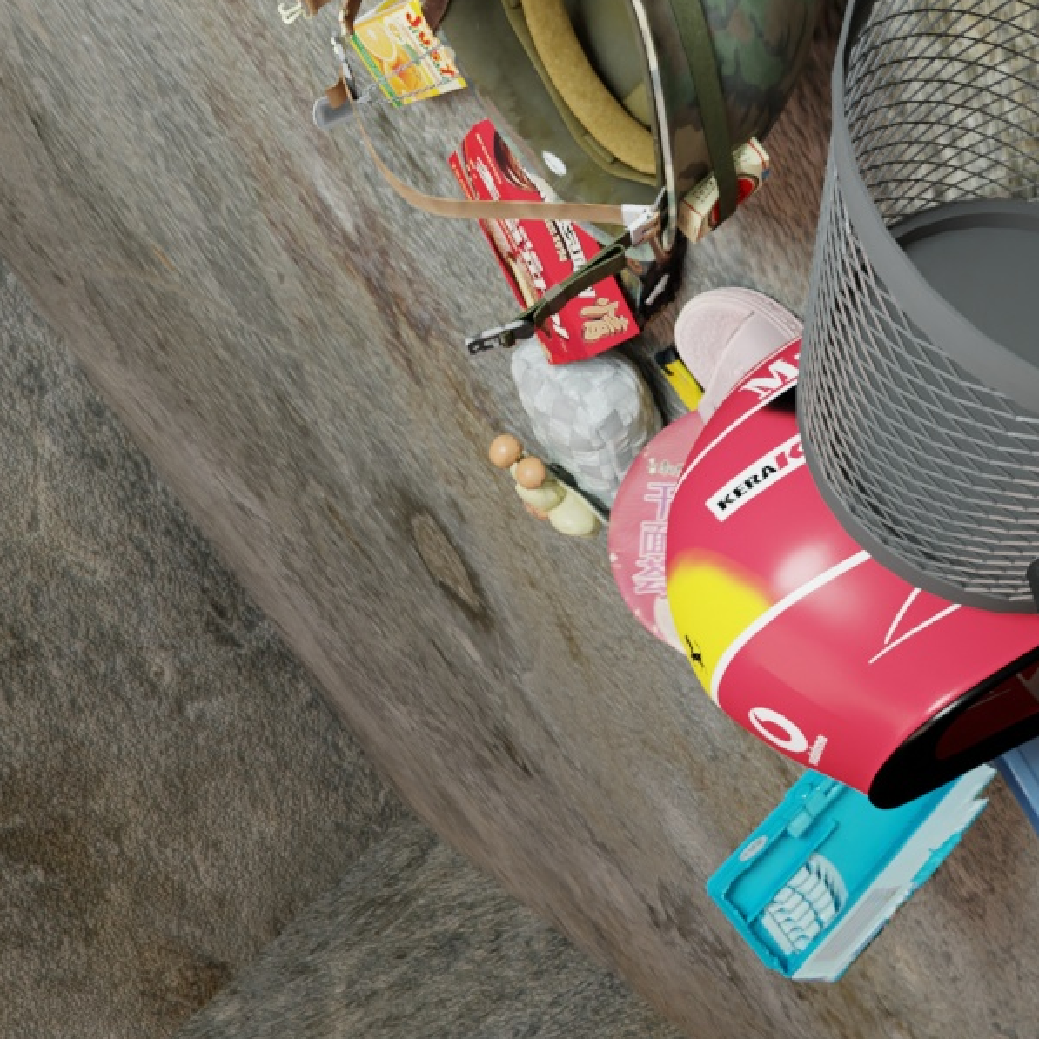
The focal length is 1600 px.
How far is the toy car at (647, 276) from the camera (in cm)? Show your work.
Opposite edges: (624, 302), (690, 242)
Physical span ≈ 5.6 cm
Span in the image = √((690 − 624)² + (302 − 242)²) = 89 px
Distance = focal length × physical span ÷ span in the image = 1600 × 5.6 ÷ 89 = 100.7 cm
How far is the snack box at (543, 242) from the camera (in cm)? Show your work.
Opposite edges: (476, 122), (604, 351)
Physical span ≈ 16.8 cm
Span in the image = √((604 − 476)² + (351 − 122)²) = 262 px
Distance = focal length × physical span ÷ span in the image = 1600 × 16.8 ÷ 262 = 102.6 cm
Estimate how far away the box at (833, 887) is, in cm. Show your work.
Opposite edges: (985, 765), (792, 979)
Physical span ≈ 20.4 cm
Span in the image = √((985 − 792)² + (979 − 765)²) = 288 px
Distance = focal length × physical span ÷ span in the image = 1600 × 20.4 ÷ 288 = 113.3 cm
